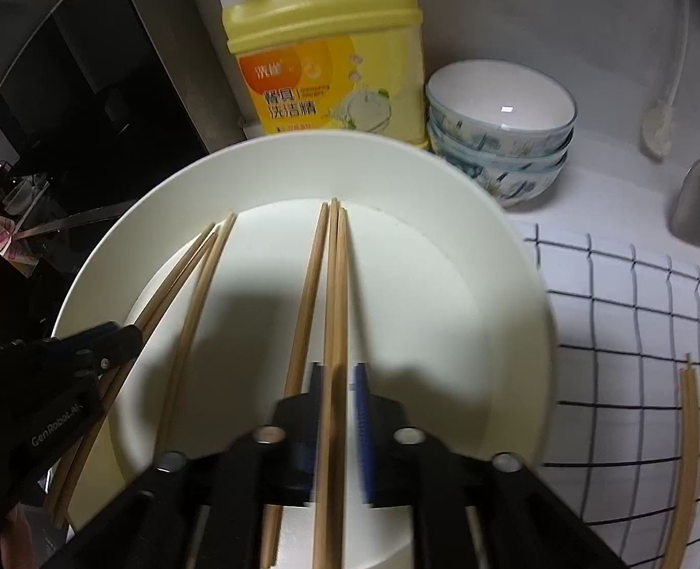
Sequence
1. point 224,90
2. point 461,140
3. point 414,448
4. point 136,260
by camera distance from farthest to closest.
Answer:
point 224,90 > point 136,260 > point 461,140 > point 414,448

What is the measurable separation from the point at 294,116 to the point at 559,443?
0.289 meters

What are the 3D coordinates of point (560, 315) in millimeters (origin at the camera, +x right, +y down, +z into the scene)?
(145, 19, 183)

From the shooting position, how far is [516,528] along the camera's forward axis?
4.2cm

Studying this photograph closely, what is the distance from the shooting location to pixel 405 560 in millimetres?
97

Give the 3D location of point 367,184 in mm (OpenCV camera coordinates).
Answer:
(12, -69, 211)

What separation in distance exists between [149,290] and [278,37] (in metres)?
0.215

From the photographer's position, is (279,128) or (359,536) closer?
(359,536)

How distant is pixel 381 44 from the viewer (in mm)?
164

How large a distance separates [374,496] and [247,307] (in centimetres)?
15.8

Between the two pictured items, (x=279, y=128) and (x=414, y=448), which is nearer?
(x=414, y=448)

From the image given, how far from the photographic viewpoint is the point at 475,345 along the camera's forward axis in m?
0.162

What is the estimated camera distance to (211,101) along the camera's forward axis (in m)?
0.260

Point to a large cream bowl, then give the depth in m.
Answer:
[489,269], 0.152 m

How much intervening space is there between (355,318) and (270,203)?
0.124 m

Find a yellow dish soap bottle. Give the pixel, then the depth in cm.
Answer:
(330, 70), 18.2 cm

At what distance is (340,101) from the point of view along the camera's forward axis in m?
0.203

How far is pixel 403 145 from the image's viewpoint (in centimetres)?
17.5

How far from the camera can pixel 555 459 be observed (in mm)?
136

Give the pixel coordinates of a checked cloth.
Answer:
[644, 336]
